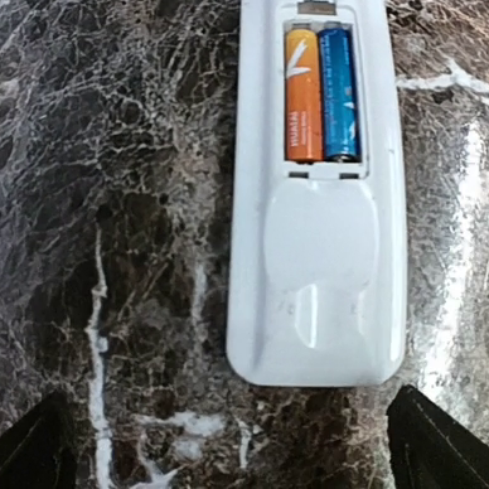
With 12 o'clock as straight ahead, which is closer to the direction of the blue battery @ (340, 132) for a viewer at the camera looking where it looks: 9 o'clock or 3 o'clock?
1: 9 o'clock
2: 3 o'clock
2
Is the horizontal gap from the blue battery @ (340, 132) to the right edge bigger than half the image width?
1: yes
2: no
2
